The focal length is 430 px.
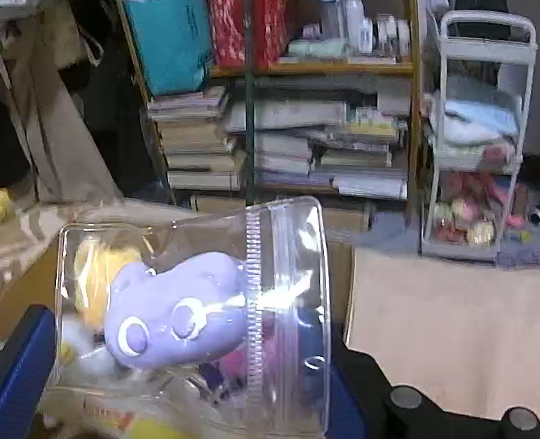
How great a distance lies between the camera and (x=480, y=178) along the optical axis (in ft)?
3.568

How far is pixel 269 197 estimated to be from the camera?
3.853ft

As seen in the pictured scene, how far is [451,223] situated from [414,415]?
38.92 inches

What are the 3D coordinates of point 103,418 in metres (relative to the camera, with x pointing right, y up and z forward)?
(-0.111, -0.143, 0.267)

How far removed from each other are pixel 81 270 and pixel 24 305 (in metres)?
0.237

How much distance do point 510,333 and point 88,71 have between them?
1.136 metres

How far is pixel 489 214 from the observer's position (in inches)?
38.31

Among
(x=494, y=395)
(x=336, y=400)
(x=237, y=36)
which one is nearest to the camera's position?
(x=336, y=400)

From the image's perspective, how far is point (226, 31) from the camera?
90.8 centimetres

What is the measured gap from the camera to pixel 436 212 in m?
0.992

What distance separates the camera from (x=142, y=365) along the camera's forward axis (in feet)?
0.316

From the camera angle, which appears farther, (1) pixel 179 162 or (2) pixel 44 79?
(1) pixel 179 162

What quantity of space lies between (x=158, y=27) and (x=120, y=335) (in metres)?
0.917

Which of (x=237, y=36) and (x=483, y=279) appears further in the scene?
(x=237, y=36)

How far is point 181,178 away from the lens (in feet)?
3.859

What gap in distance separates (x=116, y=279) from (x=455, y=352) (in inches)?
13.01

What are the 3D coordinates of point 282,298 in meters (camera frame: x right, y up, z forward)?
(0.003, -0.018, 0.098)

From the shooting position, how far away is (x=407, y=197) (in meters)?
1.060

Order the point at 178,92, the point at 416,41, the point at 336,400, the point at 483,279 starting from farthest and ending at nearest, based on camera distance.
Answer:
1. the point at 178,92
2. the point at 416,41
3. the point at 483,279
4. the point at 336,400

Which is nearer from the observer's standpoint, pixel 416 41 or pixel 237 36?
pixel 416 41

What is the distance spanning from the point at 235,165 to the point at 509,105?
70.0cm

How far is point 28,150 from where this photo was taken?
1.024 metres

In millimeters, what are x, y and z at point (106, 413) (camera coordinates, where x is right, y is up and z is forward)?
(-104, -133, 257)
